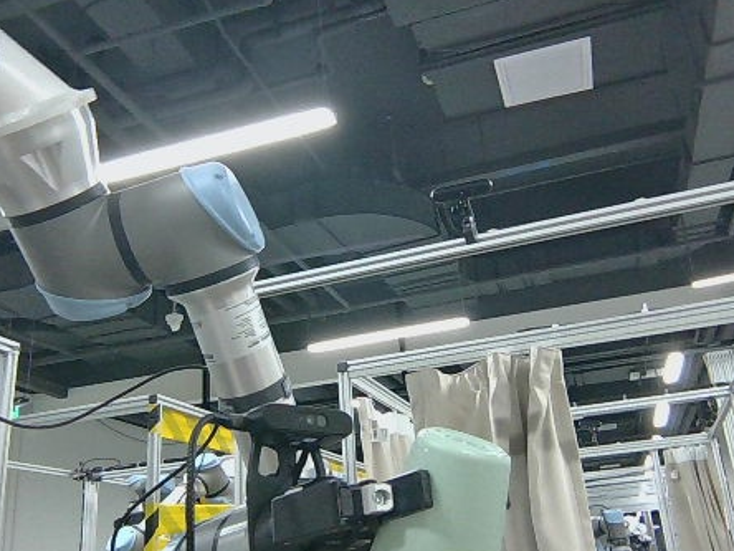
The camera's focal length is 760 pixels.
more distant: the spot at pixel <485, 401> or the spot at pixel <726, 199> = The spot at pixel <485, 401>
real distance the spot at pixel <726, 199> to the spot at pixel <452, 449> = 112cm
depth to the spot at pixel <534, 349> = 198cm
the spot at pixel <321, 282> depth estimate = 159cm
